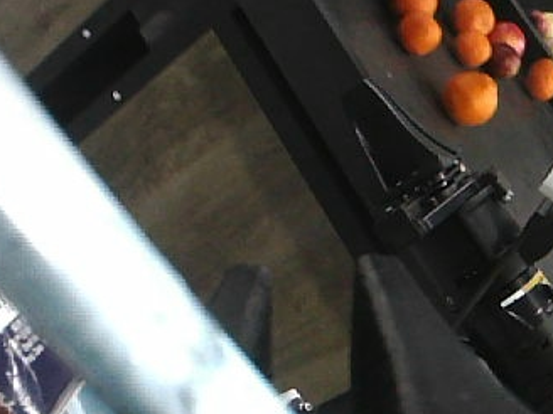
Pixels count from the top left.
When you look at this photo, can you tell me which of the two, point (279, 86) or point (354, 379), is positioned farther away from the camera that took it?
Point (279, 86).
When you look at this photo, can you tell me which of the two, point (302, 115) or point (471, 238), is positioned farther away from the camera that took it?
Point (302, 115).
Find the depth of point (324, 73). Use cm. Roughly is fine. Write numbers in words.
One hundred eleven centimetres.
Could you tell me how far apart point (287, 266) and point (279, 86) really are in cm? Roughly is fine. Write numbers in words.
Twenty-six centimetres.
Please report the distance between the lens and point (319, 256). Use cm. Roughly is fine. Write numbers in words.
One hundred nineteen centimetres.
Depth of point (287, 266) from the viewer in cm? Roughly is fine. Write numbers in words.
One hundred twenty-two centimetres.
